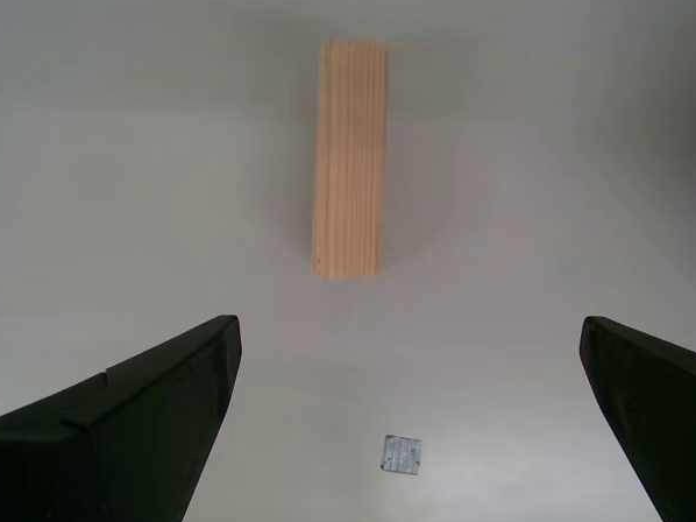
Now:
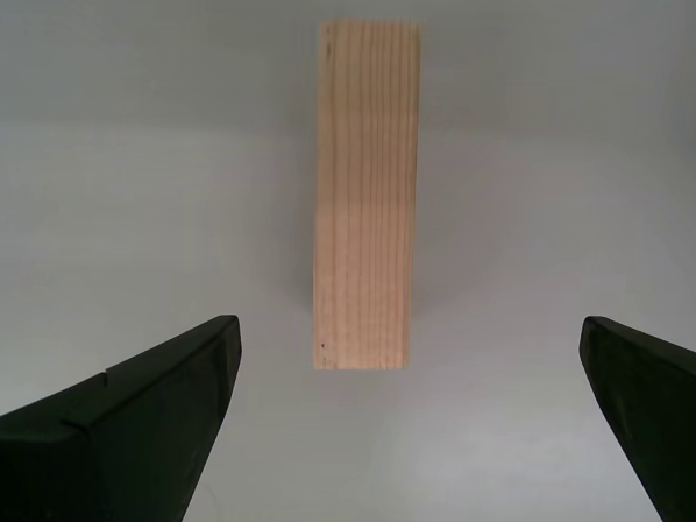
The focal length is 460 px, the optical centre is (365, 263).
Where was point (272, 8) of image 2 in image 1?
[286, 36]
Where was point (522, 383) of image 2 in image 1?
[471, 318]
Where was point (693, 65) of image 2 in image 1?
[591, 81]
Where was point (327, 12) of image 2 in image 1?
[326, 39]
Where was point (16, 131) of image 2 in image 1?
[90, 122]
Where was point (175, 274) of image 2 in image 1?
[205, 231]
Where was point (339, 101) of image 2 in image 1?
[333, 93]
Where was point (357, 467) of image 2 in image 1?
[343, 386]
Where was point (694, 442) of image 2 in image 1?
on the gripper
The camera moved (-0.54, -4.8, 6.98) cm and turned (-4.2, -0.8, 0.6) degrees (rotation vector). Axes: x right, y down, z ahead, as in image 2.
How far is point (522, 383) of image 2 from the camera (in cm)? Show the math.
Match in image 1: (471, 318)
Lens distortion: small
With the camera's turn undone = (471, 318) rotated by (4.2, 0.8, -0.6) degrees = (478, 283)
Parallax in y = 283 - 383 = -100 px
Pixels from centre = 283 - 263 = 20 px
Depth = (focal length * move down - pixels from centre * move ahead) / parallax = (460 * (-4.8) - 20 * 6.98) / (-100) = (-2208 - 139.6) / (-100) = -2347.6 / (-100) = 23.5 cm
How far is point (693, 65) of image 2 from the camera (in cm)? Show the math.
Match in image 1: (591, 81)
Lens distortion: small
With the camera's turn undone = (591, 81) rotated by (4.2, 0.8, -0.6) degrees = (604, 37)
Parallax in x = 604 - 693 = -89 px
Pixels from centre = 604 - 365 = 239 px
Depth = (focal length * move right - pixels from centre * move ahead) / parallax = (460 * (-0.54) - 239 * 6.98) / (-89) = (-248.4 - 1668.22) / (-89) = -1916.62 / (-89) = 21.5 cm
